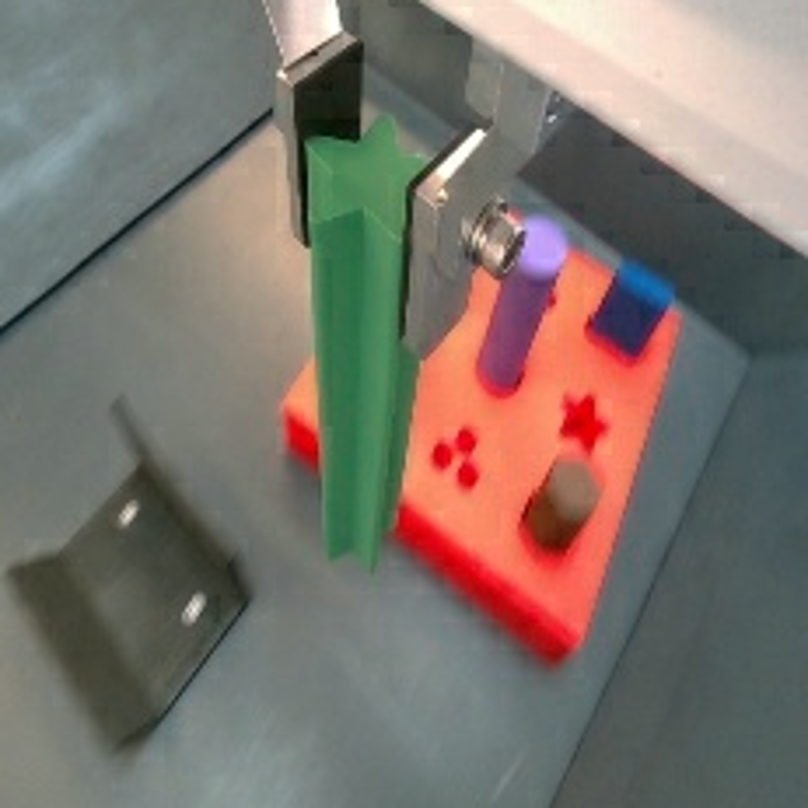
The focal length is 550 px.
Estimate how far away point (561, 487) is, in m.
0.32
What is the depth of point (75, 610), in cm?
36.3
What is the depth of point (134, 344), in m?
0.47
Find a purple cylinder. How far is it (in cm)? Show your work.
Location: (522, 299)
Edge pixels: (497, 296), (543, 313)
Span in pixels = sqrt((543 - 497)^2 + (313 - 296)^2) = 49 px
Real span: about 3.0 cm
Distance = focal length * real span / span in pixels = 550 * 3.0 / 49 = 33.7 cm
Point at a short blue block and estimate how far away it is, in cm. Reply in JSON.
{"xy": [634, 302], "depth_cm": 39.2}
